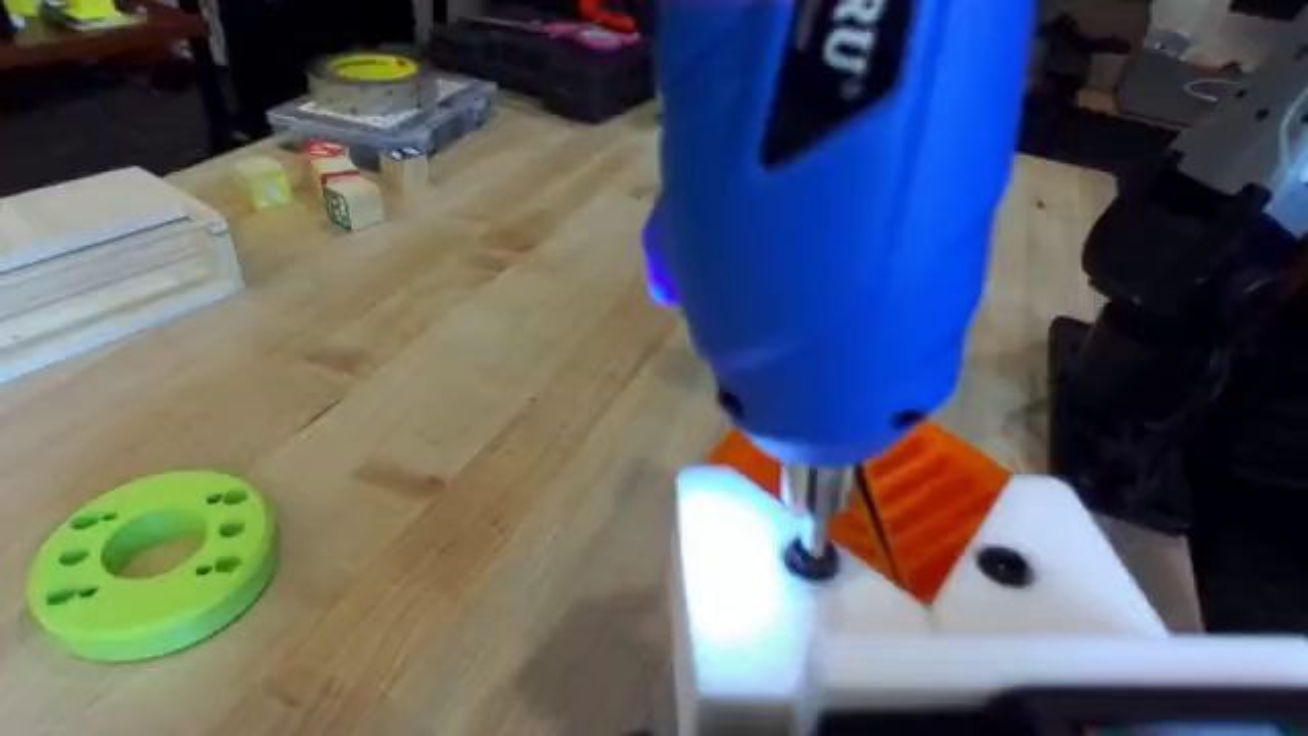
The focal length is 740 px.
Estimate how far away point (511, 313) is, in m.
0.505
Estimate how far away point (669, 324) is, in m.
0.511
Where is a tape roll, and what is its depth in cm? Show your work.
Pixel: (370, 82)
Edges: (309, 84), (432, 84)
Span in the image = 432 - 309 = 123 px
Real span ≈ 10.6 cm
Distance = focal length · real span / span in the image = 740 · 10.6 / 123 = 63.8 cm
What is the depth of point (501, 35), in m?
0.831
